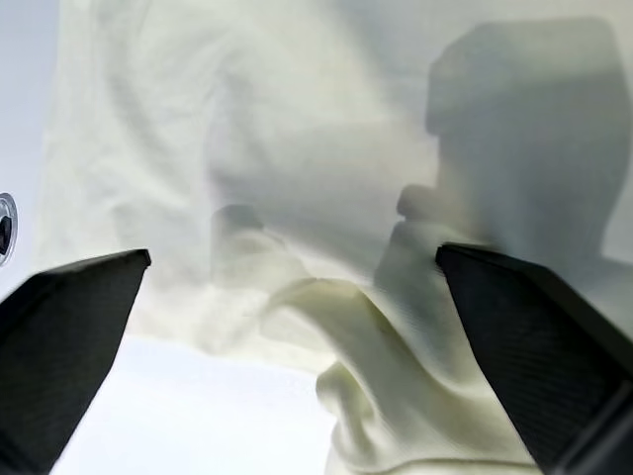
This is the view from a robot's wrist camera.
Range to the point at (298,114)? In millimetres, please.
111 millimetres
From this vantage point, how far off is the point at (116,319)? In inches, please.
3.3 inches
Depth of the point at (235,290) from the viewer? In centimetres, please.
12.6 centimetres
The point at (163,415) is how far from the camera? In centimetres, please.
17.3 centimetres
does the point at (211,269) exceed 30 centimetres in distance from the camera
no
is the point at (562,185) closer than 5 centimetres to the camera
no
